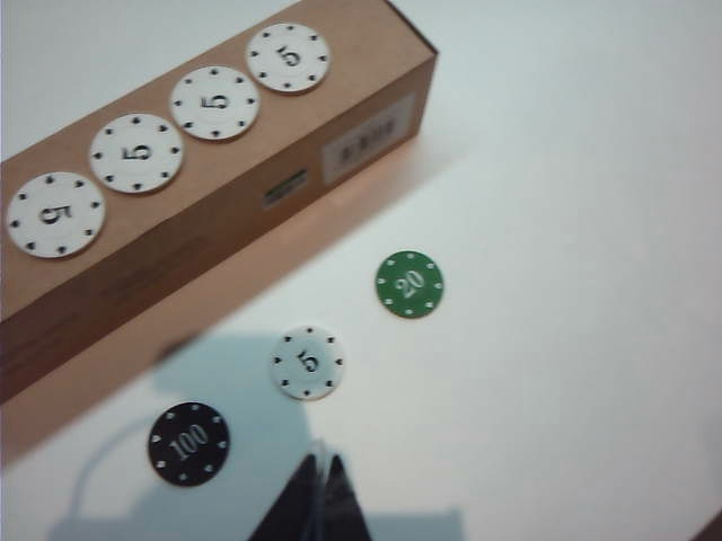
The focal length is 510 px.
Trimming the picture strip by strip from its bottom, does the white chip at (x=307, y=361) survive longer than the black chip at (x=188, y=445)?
yes
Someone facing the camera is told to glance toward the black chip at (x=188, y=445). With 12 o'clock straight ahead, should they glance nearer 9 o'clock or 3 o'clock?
3 o'clock
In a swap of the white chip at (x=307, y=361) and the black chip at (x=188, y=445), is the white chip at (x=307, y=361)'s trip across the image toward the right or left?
left
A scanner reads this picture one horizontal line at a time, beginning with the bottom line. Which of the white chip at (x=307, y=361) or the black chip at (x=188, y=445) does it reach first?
the black chip
